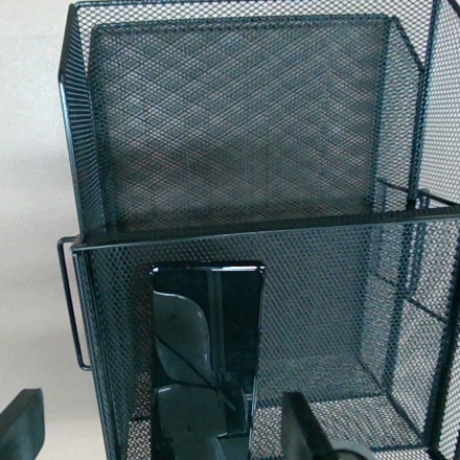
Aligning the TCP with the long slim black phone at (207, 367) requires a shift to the right.
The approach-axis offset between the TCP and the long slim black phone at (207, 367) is 9 cm.
